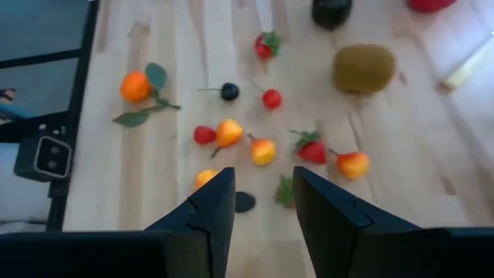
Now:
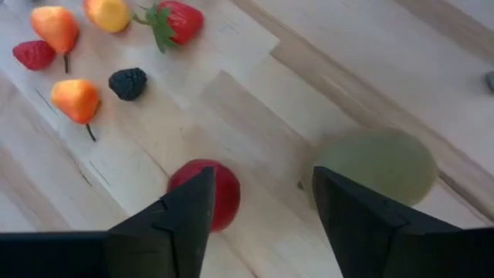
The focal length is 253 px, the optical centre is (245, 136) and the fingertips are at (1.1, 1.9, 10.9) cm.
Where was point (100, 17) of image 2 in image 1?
[259, 157]
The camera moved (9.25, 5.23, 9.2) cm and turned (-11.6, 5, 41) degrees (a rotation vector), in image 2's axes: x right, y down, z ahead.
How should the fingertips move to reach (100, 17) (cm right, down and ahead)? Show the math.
In image 1: (259, 157)
Lens distortion: small
Without the rotation = (259, 157) rotated by (11.6, -5, -41) degrees = (231, 103)
Disparity in x = 231 − 100 = 131 px
Pixels from centre = 231 − 245 = -14 px
Depth = (focal length × move right − pixels from centre × move ahead) / disparity = (253 × 9.25 − (-14) × 9.2) / 131 = (2340.25 − (-128.8)) / 131 = 2469.05 / 131 = 18.8 cm
Right of the camera ≈ -10.9 cm
Down from the camera ≈ -9.1 cm
Offset = (right, down, depth) − fingertips = (-10.9, -9.1, 18.8) − (1.1, 1.9, 10.9) = (-12.0, -11.0, 7.9) cm
Would the fingertips close on that exact spot? no
